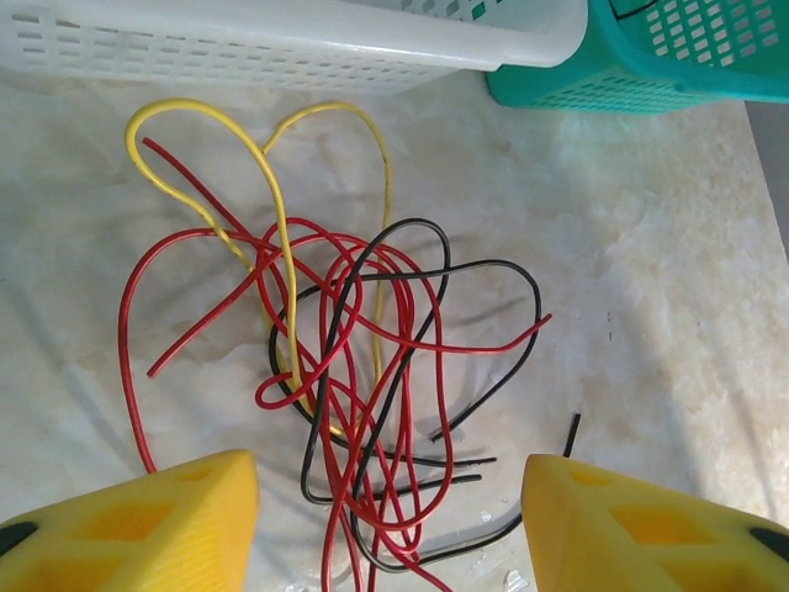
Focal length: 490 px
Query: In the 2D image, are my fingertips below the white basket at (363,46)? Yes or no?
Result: Yes
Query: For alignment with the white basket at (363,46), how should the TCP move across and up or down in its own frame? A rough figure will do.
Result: Left 1cm and up 8cm
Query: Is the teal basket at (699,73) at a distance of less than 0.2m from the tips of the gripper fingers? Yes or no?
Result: No
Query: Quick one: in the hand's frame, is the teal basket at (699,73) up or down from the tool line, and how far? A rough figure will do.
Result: Up 7cm
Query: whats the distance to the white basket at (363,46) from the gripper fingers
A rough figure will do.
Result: Around 13cm
